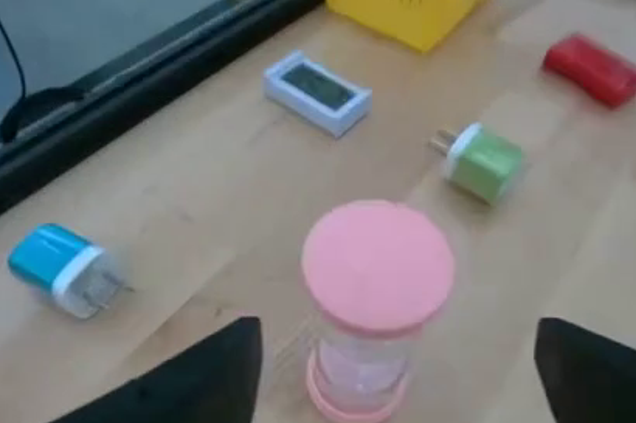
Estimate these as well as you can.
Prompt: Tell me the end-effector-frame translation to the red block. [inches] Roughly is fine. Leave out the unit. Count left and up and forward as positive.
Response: -6, 2, 11

